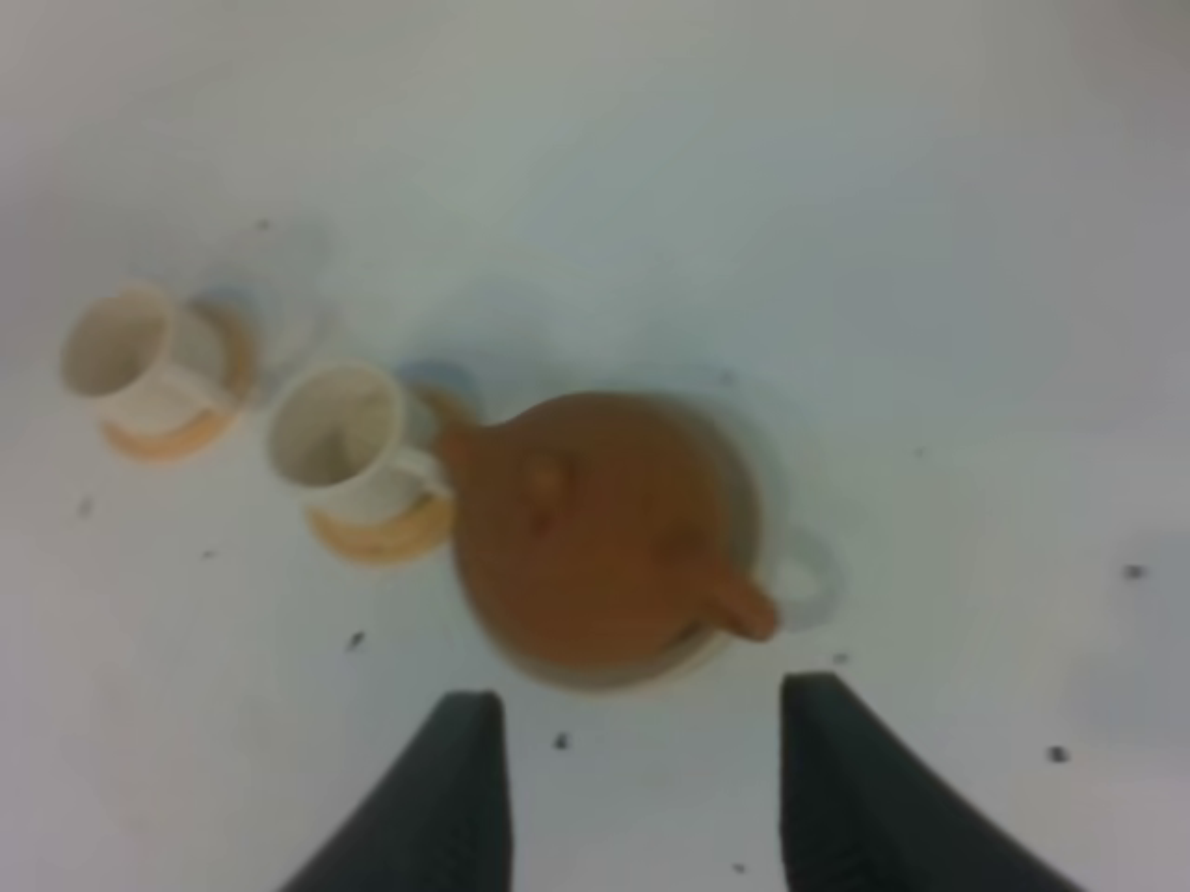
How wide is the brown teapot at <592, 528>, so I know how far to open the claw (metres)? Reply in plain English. 0.086 m
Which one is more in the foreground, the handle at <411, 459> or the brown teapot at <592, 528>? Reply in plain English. The brown teapot is closer to the camera.
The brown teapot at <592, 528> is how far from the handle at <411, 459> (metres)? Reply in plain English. 0.090 m or so.
